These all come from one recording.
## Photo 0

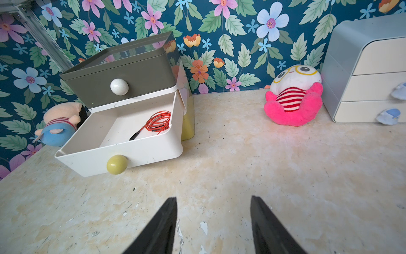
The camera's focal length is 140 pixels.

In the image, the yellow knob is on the left.
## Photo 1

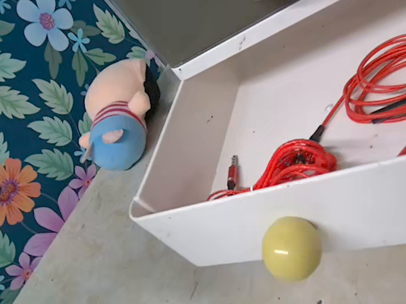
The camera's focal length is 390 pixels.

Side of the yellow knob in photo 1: right.
